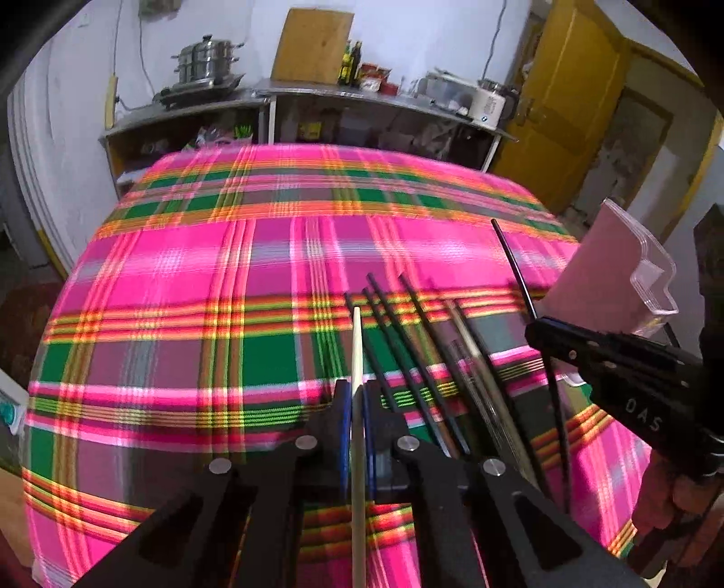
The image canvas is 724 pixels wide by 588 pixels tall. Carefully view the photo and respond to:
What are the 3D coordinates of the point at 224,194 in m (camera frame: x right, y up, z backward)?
(-0.155, 0.141, -0.273)

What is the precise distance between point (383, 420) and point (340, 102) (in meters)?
1.448

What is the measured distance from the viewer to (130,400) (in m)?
0.128

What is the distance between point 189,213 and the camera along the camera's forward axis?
0.797 ft

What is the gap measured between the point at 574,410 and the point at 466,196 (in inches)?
13.30

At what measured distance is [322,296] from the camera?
0.676 feet

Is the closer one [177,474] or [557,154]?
[177,474]

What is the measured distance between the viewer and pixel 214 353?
0.163 metres

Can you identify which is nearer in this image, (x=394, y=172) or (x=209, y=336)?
(x=209, y=336)

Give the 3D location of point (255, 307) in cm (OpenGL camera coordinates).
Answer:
(-7.3, 0.6, -18.9)

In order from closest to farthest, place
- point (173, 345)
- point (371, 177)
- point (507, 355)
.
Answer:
point (173, 345)
point (507, 355)
point (371, 177)

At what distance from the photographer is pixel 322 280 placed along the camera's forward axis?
0.707ft

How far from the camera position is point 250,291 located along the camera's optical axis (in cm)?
19.6

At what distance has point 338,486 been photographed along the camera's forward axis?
6.7cm

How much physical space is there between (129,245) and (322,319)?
21.7cm

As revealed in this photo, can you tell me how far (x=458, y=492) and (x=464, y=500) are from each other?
0.011 metres

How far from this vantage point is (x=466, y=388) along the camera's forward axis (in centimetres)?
18.0

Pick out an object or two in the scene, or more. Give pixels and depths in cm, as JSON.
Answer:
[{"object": "pale chopstick", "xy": [357, 343], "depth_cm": 14.8}]
